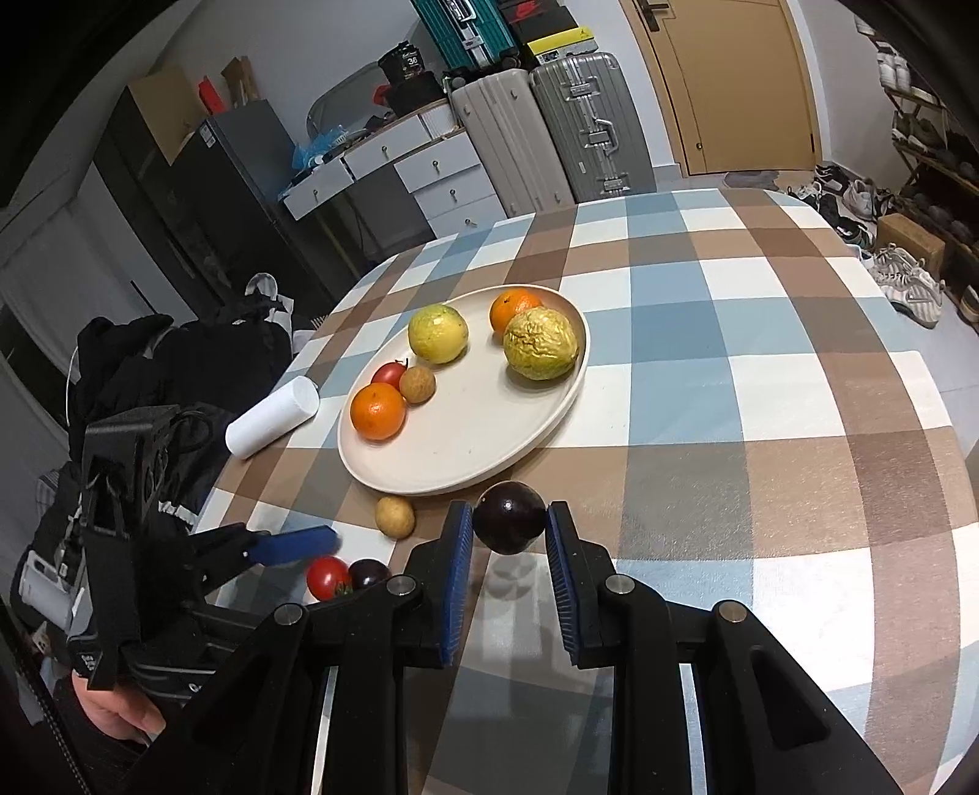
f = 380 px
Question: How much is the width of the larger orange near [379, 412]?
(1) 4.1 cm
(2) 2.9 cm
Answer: 1

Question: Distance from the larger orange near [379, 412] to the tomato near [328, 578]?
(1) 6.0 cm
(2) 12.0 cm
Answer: 2

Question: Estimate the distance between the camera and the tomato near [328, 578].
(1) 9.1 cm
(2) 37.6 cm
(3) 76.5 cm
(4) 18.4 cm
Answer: 4

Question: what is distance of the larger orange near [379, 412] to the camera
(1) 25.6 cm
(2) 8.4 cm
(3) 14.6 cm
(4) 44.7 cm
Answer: 1

